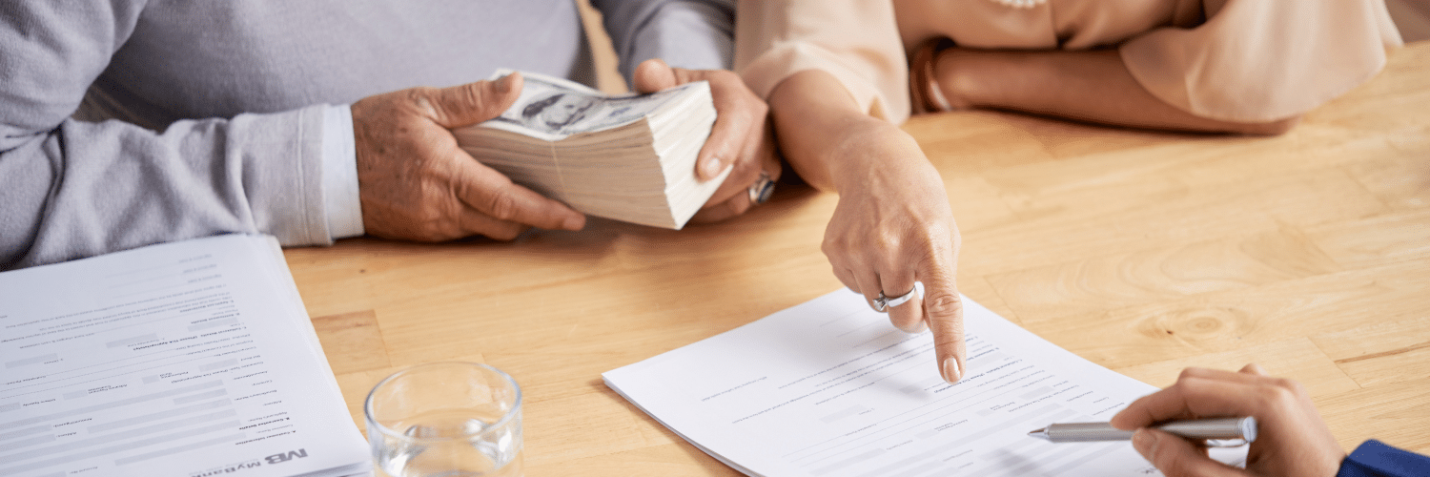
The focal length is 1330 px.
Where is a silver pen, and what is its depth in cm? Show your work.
Pixel: (1174, 428)
Opposite edges: (1029, 434), (1255, 428)
Size in pixels = sqrt((1255 - 1029)**2 + (434 - 428)**2) = 226 px
Physical size ~ 12.0 cm
Depth = focal length * physical size / size in pixels = 1330 * 12.0 / 226 = 70.6 cm
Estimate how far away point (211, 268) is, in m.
0.909
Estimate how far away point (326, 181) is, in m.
0.974
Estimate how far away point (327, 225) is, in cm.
97.7
